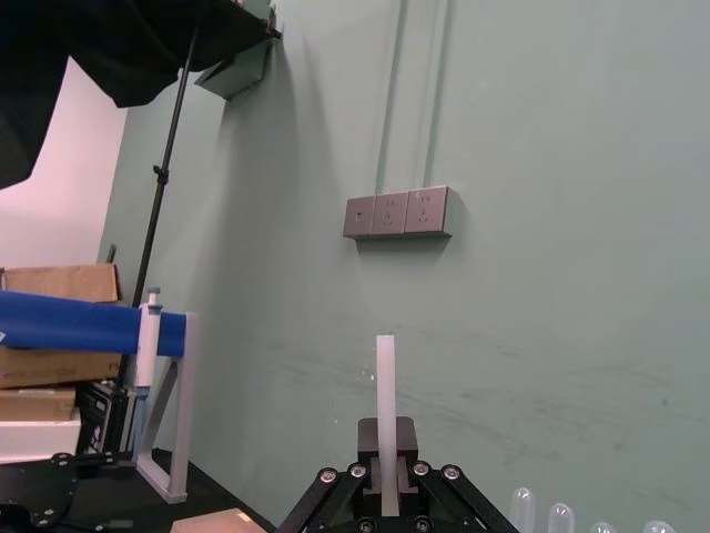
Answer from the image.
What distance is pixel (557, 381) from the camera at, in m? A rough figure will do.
0.65 m
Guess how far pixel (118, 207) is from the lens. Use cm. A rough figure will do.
239 cm
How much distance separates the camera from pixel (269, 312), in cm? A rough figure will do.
119 cm
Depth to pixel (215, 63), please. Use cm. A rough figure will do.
133 cm
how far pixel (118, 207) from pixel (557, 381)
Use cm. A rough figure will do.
244 cm
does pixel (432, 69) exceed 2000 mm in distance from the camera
Nope
